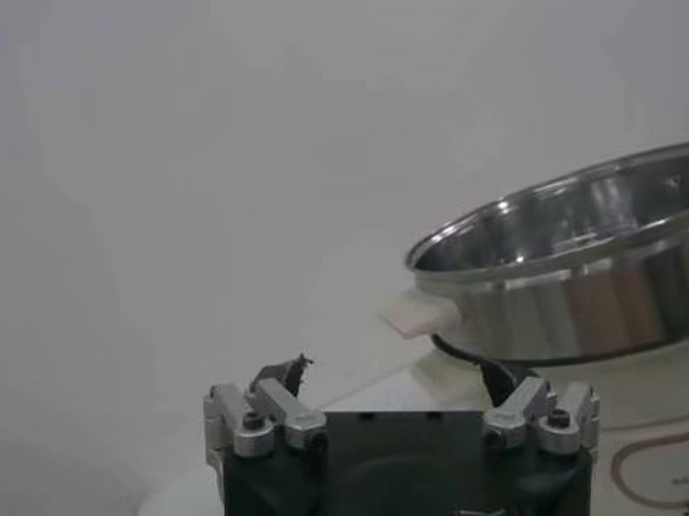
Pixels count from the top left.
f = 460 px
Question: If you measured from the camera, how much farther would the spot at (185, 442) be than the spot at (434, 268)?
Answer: Depth-wise, the spot at (185, 442) exceeds the spot at (434, 268) by 24.0cm.

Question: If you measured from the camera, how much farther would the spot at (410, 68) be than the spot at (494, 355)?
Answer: Depth-wise, the spot at (410, 68) exceeds the spot at (494, 355) by 34.9cm.

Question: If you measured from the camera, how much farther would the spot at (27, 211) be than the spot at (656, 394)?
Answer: Depth-wise, the spot at (27, 211) exceeds the spot at (656, 394) by 32.9cm.

